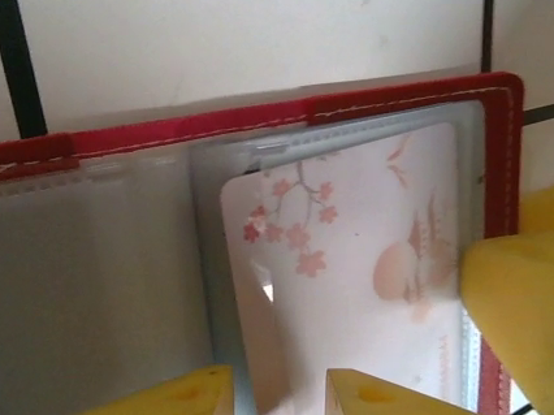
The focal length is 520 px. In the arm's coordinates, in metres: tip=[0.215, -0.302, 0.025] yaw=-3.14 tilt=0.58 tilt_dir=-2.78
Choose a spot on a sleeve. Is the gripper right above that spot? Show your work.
Sleeve: pixel (236, 319)
Going straight down, the gripper lands at: (266, 379)
Offset right in the picture: about -0.005 m
Offset up in the picture: about 0.014 m
Picture right, in the arm's axes = (cos(yaw), sin(yaw)) = (cos(-3.14), sin(-3.14)) = (-1.000, -0.002)
Picture up, in the arm's axes = (-sin(yaw), cos(yaw)) = (0.002, -1.000)
Move = offset right * picture right + offset up * picture up = -0.005 * (-1.000, -0.002) + 0.014 * (0.002, -1.000) = (0.005, -0.014) m
Goal = tip + move = (0.215, -0.302) + (0.005, -0.014) = (0.220, -0.316) m
Distance to move = sqrt(0.005^2 + (-0.014)^2) = 0.015 m
Lined up (within 0.02 m)? 0.015 < 0.02, so yes
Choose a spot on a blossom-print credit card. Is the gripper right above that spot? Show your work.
Blossom-print credit card: pixel (353, 241)
Going straight down, the gripper lands at: (266, 379)
Offset right in the picture: about 0.020 m
Offset up in the picture: about 0.025 m
Picture right, in the arm's axes = (cos(yaw), sin(yaw)) = (cos(-3.14), sin(-3.14)) = (-1.000, -0.002)
Picture up, in the arm's axes = (-sin(yaw), cos(yaw)) = (0.002, -1.000)
Move = offset right * picture right + offset up * picture up = 0.020 * (-1.000, -0.002) + 0.025 * (0.002, -1.000) = (-0.020, -0.025) m
Goal = tip + move = (0.215, -0.302) + (-0.020, -0.025) = (0.195, -0.327) m
Distance to move = sqrt((-0.020)^2 + (-0.025)^2) = 0.032 m
Lined up (within 0.02 m)? 0.032 >= 0.02, so no
